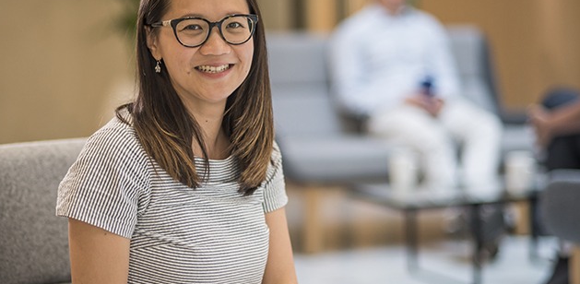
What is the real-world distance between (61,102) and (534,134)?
670 cm

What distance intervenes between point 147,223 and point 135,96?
23 cm

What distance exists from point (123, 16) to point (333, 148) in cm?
393

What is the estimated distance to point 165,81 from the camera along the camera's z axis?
4.51 ft

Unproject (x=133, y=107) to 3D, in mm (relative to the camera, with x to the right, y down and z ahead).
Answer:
(-242, -53, 1372)

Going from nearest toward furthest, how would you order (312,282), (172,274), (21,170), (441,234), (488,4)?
(172,274), (21,170), (312,282), (441,234), (488,4)

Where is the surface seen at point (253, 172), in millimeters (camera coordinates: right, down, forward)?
(-57, 47, 1371)

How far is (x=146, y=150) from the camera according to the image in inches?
50.9

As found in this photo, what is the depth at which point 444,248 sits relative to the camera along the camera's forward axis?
434 centimetres

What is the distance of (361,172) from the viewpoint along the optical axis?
169 inches

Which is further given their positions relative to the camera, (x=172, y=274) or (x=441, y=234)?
(x=441, y=234)

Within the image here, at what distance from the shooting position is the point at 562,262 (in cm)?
326

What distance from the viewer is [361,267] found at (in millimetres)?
3922

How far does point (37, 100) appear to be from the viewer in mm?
9147

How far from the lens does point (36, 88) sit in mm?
9128

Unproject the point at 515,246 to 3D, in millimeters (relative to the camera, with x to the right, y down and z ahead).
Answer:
(1077, 499, 4304)

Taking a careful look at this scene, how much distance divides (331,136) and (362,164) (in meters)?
0.62

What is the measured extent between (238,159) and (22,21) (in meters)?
8.18

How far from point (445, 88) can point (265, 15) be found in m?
3.30

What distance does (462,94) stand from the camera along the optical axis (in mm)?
5257

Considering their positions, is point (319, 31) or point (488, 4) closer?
point (488, 4)

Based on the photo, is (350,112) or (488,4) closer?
(350,112)

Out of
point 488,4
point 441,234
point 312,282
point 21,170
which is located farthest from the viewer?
point 488,4
